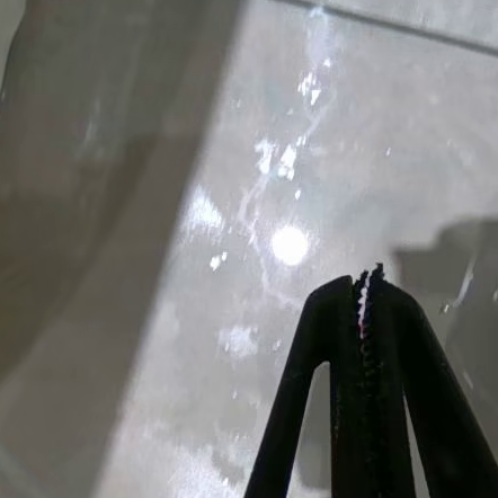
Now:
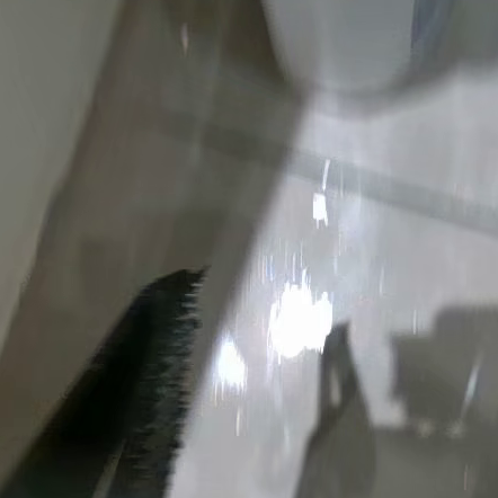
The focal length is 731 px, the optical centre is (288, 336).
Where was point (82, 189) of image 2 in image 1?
[40, 34]
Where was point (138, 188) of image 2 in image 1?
[97, 29]
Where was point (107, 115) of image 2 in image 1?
out of view
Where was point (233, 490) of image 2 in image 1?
[215, 333]
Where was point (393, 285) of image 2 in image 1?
[365, 113]
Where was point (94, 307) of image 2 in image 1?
[62, 156]
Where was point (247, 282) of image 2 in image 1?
[216, 120]
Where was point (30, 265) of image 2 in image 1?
out of view
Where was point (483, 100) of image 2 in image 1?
out of view
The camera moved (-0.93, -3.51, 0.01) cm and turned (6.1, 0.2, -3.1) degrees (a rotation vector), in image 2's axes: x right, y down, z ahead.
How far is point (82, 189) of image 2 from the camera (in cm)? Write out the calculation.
Same point in image 1: (40, 34)
Lens distortion: small
Corrected for the turn = (40, 34) rotated by (-6.1, -0.2, 3.1) degrees = (61, 109)
Parallax in y = 109 - 189 = -80 px
Pixels from centre = 109 - 336 = -227 px
Depth = (focal length * move down - pixels from centre * move ahead) / parallax = (731 * (-3.51) - (-227) * 0.01) / (-80) = (-2565.81 - (-2.27)) / (-80) = -2563.54 / (-80) = 32.0 cm
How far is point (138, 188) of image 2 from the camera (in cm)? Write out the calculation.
Same point in image 1: (97, 29)
Lens distortion: small
Corrected for the turn = (97, 29) rotated by (-6.1, -0.2, 3.1) degrees = (116, 107)
Parallax in y = 107 - 188 = -81 px
Pixels from centre = 107 - 336 = -229 px
Depth = (focal length * move down - pixels from centre * move ahead) / parallax = (731 * (-3.51) - (-229) * 0.01) / (-81) = (-2565.81 - (-2.29)) / (-81) = -2563.52 / (-81) = 31.6 cm
